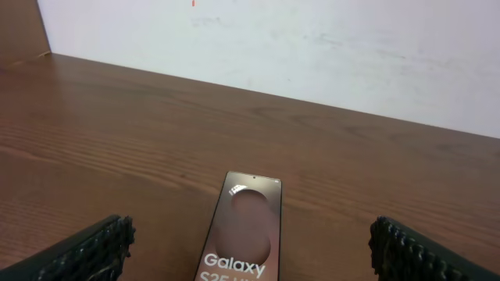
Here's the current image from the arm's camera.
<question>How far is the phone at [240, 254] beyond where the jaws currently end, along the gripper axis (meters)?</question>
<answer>0.102</answer>
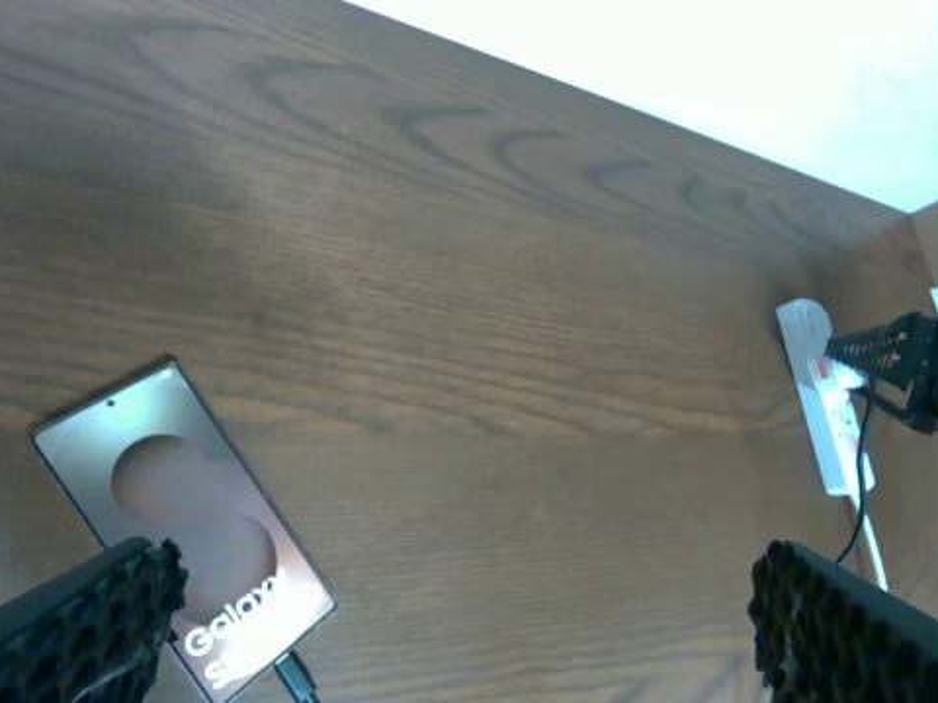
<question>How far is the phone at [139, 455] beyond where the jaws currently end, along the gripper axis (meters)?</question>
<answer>0.194</answer>
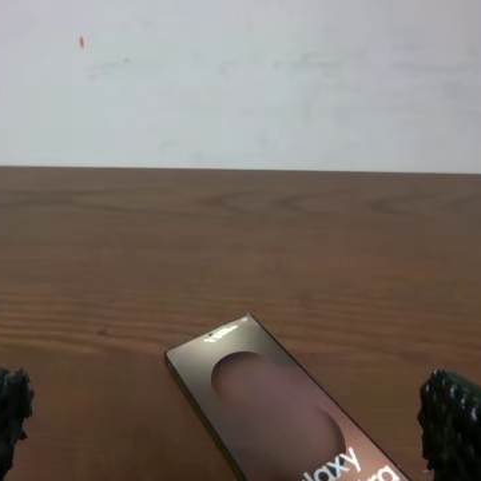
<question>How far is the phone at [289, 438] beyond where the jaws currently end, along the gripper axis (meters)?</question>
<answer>0.107</answer>
